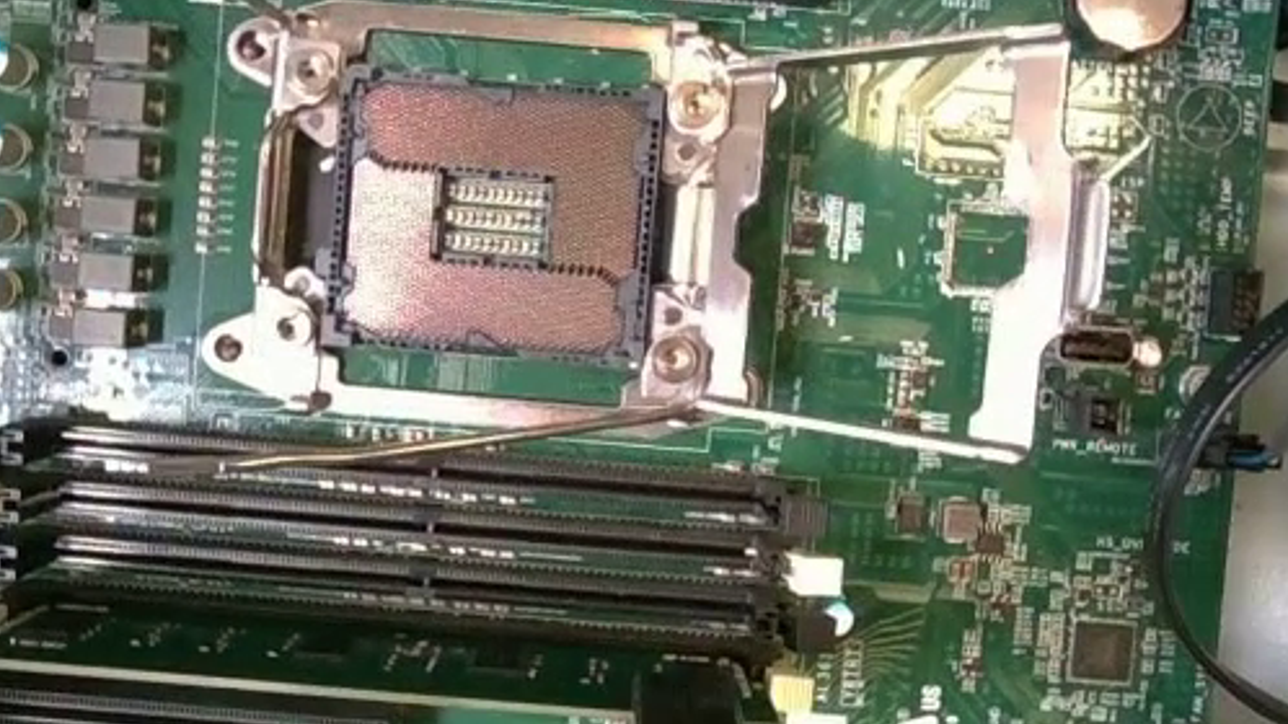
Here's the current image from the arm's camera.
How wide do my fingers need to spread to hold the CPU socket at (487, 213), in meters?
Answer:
0.064 meters wide.
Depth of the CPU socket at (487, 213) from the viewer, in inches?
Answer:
Close to 7.4 inches.
